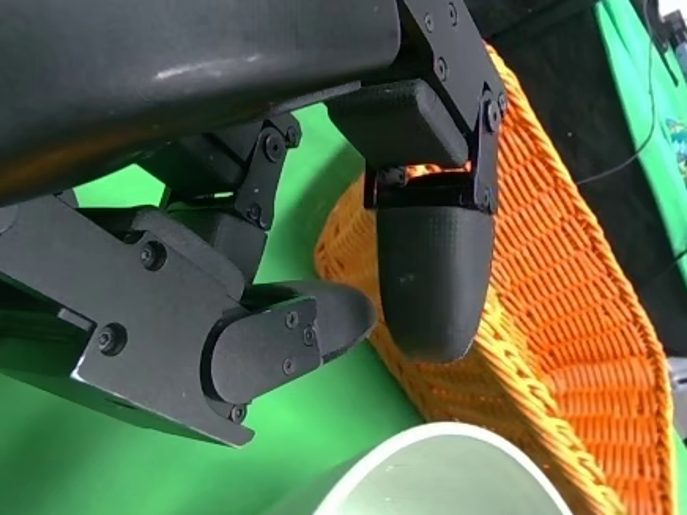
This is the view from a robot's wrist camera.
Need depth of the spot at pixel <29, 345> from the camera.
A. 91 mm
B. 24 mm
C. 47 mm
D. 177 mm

A

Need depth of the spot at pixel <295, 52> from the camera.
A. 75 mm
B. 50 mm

A

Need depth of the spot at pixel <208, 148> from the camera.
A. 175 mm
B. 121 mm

B

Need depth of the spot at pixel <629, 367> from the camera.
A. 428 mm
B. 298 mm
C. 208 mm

A

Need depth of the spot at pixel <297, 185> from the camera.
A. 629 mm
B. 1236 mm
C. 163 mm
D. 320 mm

D

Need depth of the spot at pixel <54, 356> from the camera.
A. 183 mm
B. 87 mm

B

